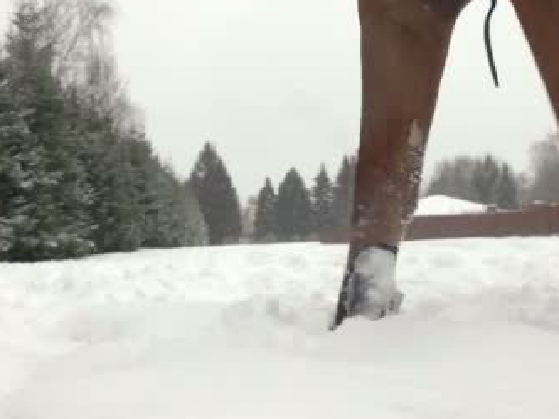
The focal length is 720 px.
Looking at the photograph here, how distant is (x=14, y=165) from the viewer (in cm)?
1403

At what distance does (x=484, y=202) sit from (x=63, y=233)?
176ft

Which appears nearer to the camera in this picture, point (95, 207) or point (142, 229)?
point (95, 207)

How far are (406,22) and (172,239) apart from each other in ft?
86.4

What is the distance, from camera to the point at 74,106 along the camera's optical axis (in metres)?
19.2

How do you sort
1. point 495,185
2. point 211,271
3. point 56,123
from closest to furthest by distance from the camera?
1. point 211,271
2. point 56,123
3. point 495,185

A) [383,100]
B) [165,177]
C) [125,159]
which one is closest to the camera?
[383,100]

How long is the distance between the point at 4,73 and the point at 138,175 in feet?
31.3

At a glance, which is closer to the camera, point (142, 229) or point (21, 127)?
point (21, 127)

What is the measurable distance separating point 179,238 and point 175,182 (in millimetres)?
12706

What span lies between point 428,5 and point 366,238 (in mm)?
728

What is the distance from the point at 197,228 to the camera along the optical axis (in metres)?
43.8

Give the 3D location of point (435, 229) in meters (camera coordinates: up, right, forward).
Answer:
(-0.60, 4.57, 21.32)

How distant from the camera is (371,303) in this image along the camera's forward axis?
2076mm

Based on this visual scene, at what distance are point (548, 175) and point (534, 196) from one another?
254 inches

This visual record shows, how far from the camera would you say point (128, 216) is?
21.0m

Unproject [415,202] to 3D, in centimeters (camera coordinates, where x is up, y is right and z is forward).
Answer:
(2, 42, 225)

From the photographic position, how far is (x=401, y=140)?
2.21 m

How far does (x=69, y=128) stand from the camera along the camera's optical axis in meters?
17.9

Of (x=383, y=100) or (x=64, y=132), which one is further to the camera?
(x=64, y=132)

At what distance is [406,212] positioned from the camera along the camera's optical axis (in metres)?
2.24

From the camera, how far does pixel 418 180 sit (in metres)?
2.27

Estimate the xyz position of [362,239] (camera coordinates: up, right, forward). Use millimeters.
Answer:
(-93, 253, 2198)
